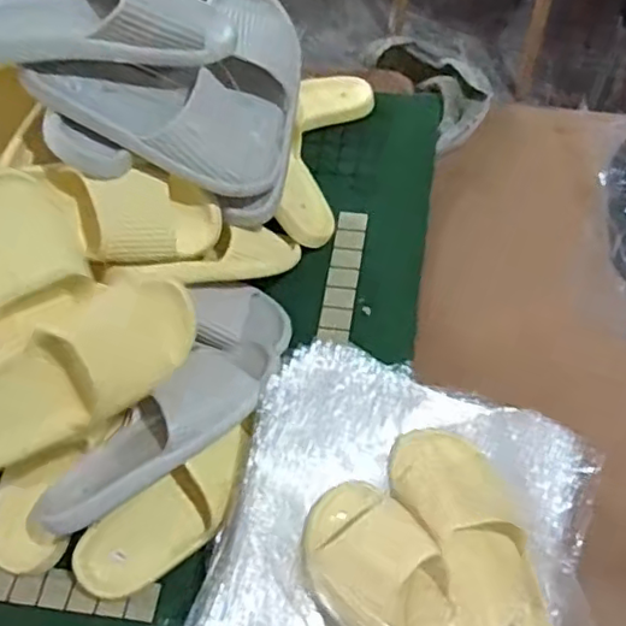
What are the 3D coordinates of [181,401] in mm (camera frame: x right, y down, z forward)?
(-123, 89, 668)

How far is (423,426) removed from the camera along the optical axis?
2.312 ft

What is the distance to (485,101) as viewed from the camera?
3.319 feet

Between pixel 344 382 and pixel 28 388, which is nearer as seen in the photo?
pixel 28 388

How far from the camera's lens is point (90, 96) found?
0.700 m

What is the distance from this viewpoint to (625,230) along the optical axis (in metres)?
0.866

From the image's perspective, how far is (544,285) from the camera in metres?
0.860

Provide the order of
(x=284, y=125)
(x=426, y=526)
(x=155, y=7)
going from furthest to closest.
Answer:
(x=284, y=125) > (x=155, y=7) > (x=426, y=526)

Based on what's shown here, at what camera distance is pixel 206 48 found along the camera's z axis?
2.360 ft

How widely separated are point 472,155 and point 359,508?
1.811ft

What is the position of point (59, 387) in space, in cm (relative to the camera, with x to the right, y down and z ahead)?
(-22.0, 6.9, 62.4)

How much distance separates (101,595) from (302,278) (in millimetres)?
421

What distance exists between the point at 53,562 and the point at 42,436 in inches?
6.13

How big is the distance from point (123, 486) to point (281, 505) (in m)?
0.146

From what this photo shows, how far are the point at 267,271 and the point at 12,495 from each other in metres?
0.364

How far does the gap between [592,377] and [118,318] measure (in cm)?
53.3

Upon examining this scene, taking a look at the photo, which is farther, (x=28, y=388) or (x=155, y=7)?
(x=155, y=7)

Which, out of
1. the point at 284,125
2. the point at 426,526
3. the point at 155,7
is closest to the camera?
the point at 426,526

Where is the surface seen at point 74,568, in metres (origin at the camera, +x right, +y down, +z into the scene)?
(-0.233, 0.256, 0.680)

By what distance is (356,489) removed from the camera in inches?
25.14

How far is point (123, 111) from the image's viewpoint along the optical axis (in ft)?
2.329

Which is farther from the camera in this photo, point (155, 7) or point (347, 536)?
point (155, 7)

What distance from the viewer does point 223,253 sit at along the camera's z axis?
2.583 feet
